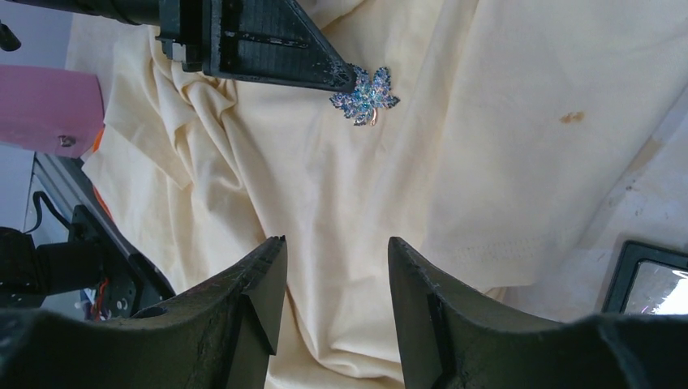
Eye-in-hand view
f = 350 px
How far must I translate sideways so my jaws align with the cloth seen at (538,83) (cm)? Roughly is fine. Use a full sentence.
The TCP must translate sideways to align with the cloth seen at (538,83), by 10 centimetres right.
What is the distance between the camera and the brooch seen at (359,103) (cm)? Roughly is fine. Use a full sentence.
The camera sees the brooch seen at (359,103) at a depth of 23 centimetres.
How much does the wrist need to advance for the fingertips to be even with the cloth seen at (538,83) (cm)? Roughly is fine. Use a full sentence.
In the gripper's forward direction, the gap from the tips to the cloth seen at (538,83) measures 8 centimetres.
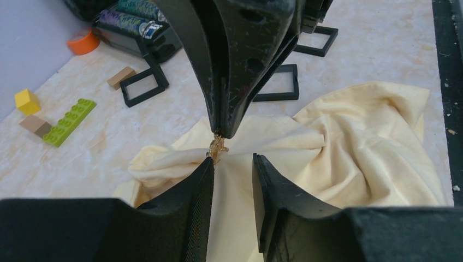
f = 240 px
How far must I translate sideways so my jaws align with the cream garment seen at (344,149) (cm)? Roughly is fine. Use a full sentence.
The TCP must translate sideways to align with the cream garment seen at (344,149), by 13 centimetres right.
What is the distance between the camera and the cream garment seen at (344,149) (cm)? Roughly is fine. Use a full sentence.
The camera sees the cream garment seen at (344,149) at a depth of 27 centimetres.
